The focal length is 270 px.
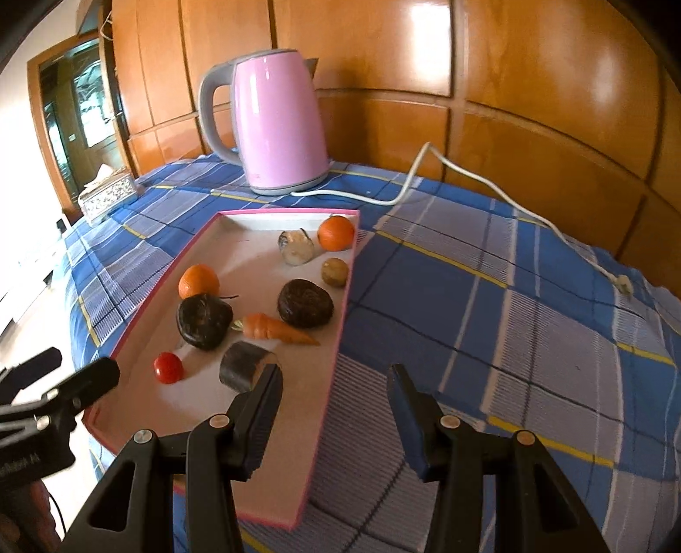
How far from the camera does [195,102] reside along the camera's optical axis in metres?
0.624

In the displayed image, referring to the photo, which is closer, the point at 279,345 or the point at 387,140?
the point at 279,345

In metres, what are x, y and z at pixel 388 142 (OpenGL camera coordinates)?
(0.091, 0.257, -0.460)

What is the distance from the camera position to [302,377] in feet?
0.587

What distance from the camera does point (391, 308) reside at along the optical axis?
0.760 feet

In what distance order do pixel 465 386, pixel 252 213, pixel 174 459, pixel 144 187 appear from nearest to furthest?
pixel 174 459 → pixel 465 386 → pixel 252 213 → pixel 144 187

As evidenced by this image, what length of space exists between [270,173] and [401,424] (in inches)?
15.55

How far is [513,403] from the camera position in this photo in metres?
0.159

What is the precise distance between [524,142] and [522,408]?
0.396 meters

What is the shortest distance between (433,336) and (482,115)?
37.6cm

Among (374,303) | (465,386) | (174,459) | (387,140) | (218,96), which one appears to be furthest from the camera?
(218,96)

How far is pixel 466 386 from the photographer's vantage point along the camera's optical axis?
17.5 cm

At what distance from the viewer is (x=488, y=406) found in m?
0.160

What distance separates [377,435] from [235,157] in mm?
441

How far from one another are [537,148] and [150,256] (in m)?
0.620

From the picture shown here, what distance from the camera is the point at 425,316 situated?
226 millimetres

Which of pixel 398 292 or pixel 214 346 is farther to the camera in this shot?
pixel 398 292

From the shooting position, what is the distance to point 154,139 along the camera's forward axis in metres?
0.856

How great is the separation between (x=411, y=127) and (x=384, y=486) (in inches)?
19.82

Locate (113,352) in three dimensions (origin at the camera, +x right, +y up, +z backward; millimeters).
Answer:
(-193, -60, -159)

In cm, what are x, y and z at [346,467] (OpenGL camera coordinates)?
(0.4, -11.6, -13.4)

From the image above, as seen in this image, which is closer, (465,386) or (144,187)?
(465,386)

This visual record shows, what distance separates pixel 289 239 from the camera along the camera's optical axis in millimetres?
256
